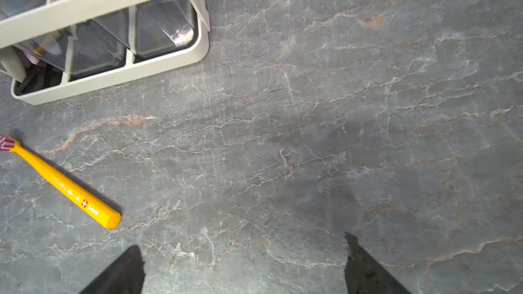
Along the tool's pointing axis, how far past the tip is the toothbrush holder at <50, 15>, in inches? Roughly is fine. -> Around 5 in to go.
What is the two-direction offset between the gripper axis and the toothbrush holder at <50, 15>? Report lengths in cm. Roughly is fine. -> Move the gripper 14 cm left and 8 cm up.
